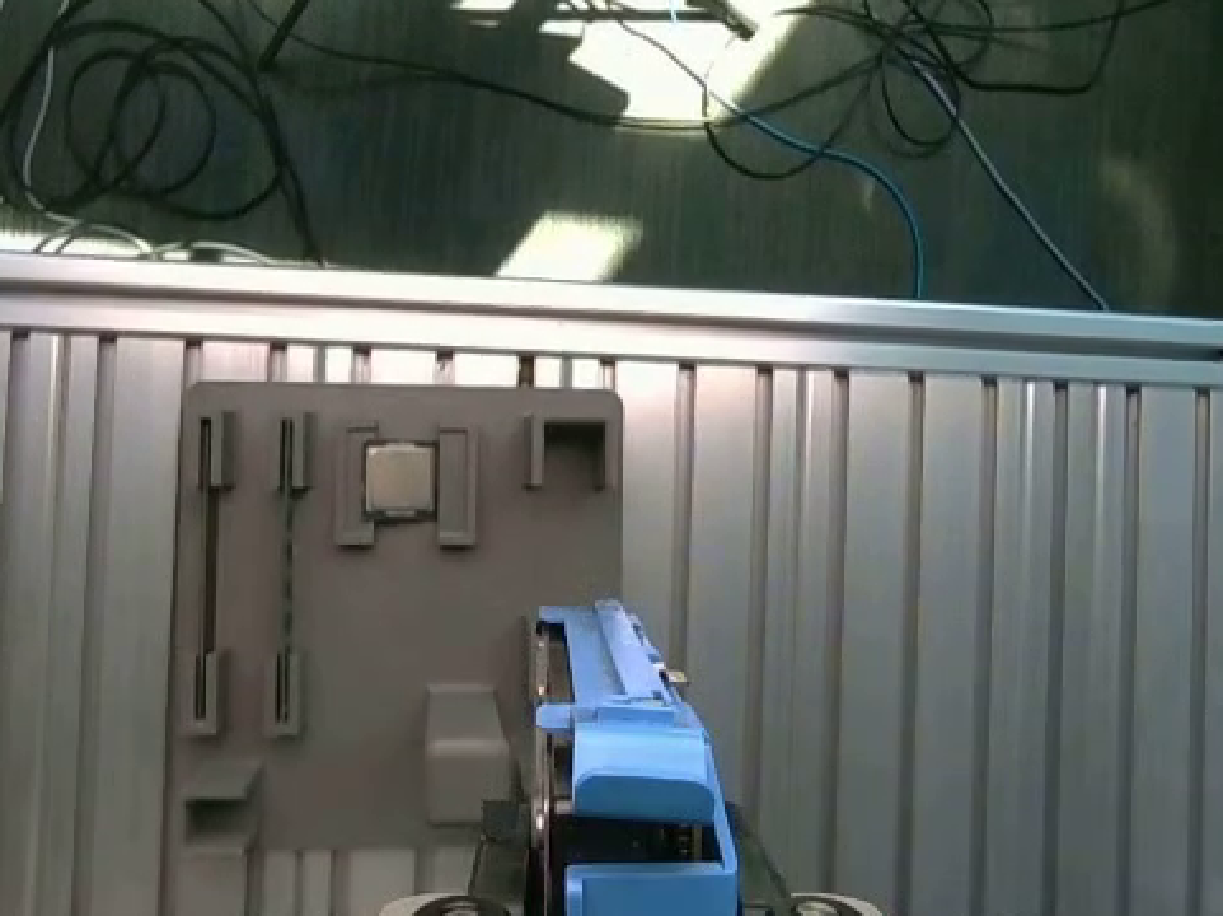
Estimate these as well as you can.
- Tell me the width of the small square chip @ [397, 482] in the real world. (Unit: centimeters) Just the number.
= 3.2
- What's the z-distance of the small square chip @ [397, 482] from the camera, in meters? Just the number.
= 0.469
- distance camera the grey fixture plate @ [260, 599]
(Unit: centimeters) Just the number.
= 46.8
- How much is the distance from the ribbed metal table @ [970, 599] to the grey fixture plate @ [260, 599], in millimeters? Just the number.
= 354
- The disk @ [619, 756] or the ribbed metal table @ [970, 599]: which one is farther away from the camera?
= ribbed metal table
